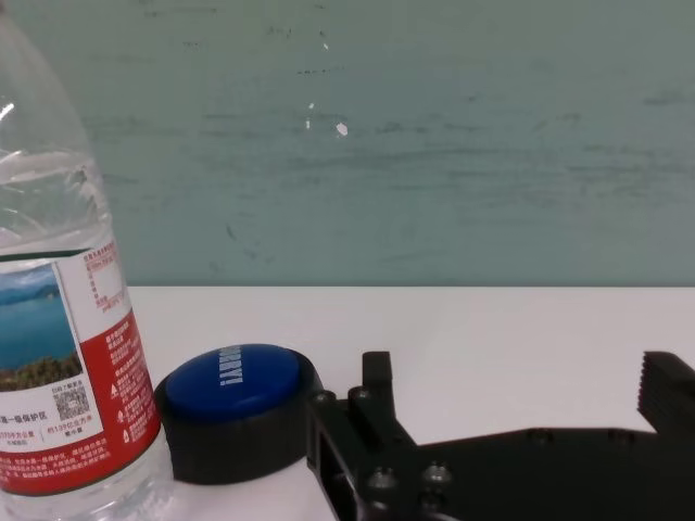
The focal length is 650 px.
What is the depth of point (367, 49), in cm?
45.8
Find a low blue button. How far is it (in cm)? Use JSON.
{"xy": [235, 382], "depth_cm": 30.2}
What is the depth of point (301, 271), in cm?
53.2
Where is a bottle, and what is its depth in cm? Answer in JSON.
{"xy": [85, 455], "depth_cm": 23.7}
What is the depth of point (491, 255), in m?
0.484
